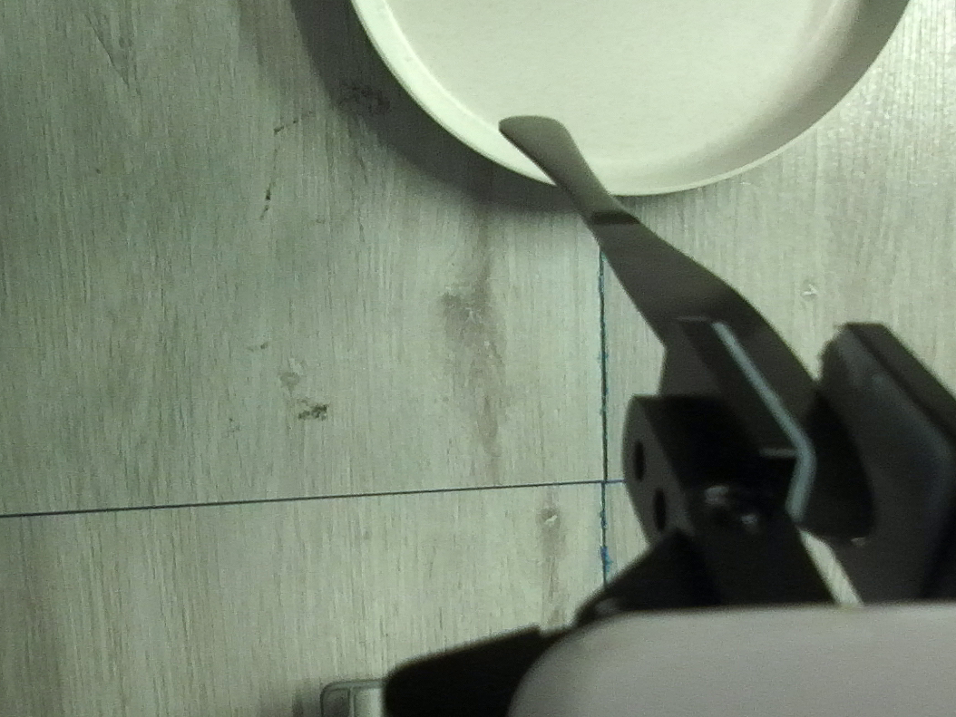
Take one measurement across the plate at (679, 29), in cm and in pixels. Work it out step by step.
True span ~ 21.1 cm
Opposite edges: (379, 51), (879, 51)
Span in pixels = 879 - 379 = 500 px
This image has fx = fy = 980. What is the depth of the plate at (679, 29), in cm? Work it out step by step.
Depth = focal length * true span / span in pixels = 980 * 21.1 / 500 = 41.4 cm
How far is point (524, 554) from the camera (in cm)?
45.2
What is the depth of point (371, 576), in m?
0.450
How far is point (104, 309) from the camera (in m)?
0.429
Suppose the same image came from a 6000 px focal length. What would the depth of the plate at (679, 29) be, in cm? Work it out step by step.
Depth = focal length * true span / span in pixels = 6000 * 21.1 / 500 = 253.2 cm
